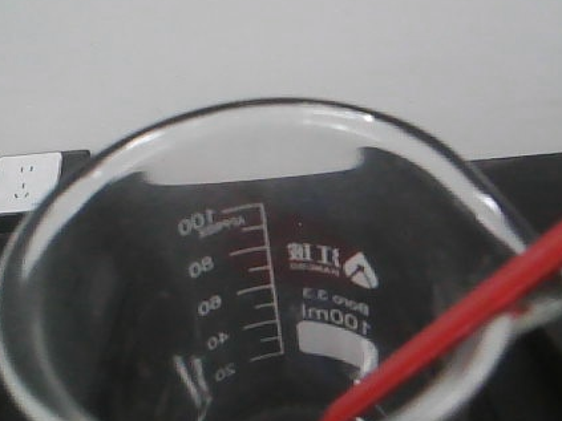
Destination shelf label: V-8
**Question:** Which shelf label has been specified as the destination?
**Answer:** The specified destination shelf label is V-8.

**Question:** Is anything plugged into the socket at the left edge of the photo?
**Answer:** No, nothing is plugged into the visible part of the socket.

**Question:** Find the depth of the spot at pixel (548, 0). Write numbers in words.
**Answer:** seven hundred ninety-one millimetres

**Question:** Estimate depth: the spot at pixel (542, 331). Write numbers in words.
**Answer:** ninety-four millimetres

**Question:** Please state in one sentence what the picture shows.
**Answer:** The picture shows a close view of a transparent graduated beaker with a red stick in front of a pale and dark background.

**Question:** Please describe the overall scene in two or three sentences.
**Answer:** A clear glass beaker with white printed graduations fills much of the view, and its markings appear mirrored. A red stick extends diagonally at the lower right. The background consists of a pale upper area and a dark lower area.

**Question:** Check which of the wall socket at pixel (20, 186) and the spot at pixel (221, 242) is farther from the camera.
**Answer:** the wall socket at pixel (20, 186)

